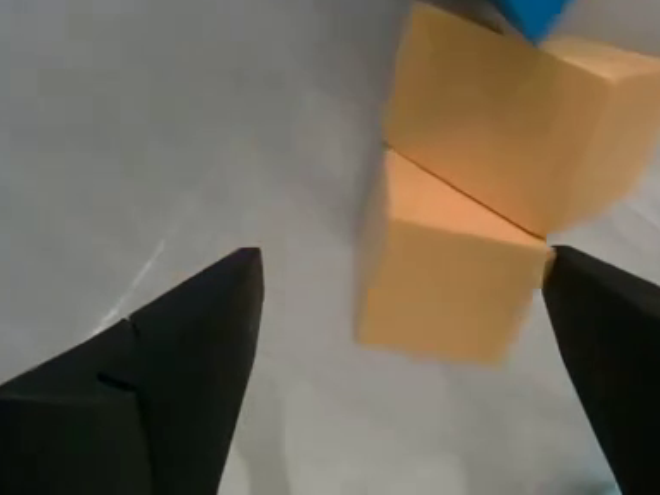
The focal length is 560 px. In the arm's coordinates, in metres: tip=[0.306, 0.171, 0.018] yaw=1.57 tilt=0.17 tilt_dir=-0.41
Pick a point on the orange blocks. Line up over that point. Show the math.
Orange blocks: pixel (506, 203)
Going straight down, the gripper lands at: (419, 276)
Offset right in the picture ≈ 0.016 m
Offset up in the picture ≈ 0.013 m
Picture right, in the arm's axes = (cos(yaw), sin(yaw)) = (cos(1.57), sin(1.57)) = (0.001, 1.000)
Picture up, in the arm's axes = (-sin(yaw), cos(yaw)) = (-1.000, 0.001)
Move = offset right · picture right + offset up · picture up = 0.016 · (0.001, 1.000) + 0.013 · (-1.000, 0.001) = (-0.013, 0.016) m
New position = tip + move = (0.306, 0.171) + (-0.013, 0.016) = (0.293, 0.187) m
Distance to move = √((-0.013)² + 0.016²) = 0.021 m
Lined up before moving (within 0.02 m)? 0.021 ≥ 0.02, so no
